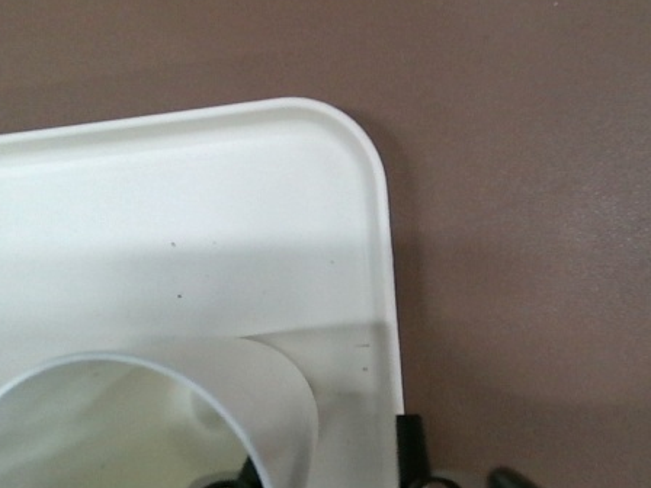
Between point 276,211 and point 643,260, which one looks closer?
point 643,260

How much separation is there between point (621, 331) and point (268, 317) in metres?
0.119

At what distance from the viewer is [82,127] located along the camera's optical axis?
217 millimetres

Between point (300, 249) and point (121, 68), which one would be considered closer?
point (300, 249)

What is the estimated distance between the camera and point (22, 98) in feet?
0.756

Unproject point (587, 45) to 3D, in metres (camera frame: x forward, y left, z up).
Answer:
(0.179, -0.087, 0.066)

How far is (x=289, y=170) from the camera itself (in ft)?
0.654

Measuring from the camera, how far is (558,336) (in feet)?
0.589

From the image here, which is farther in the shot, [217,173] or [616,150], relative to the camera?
[217,173]

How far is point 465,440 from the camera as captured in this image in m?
0.186

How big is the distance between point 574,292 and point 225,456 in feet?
0.437

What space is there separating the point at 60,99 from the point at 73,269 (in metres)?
0.066

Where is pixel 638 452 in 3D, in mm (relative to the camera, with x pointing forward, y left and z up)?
(173, -101, -68)

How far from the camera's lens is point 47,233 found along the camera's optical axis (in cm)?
22.5

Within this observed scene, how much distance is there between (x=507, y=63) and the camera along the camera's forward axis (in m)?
0.185

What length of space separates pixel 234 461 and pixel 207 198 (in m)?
0.094

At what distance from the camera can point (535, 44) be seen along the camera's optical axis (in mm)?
183
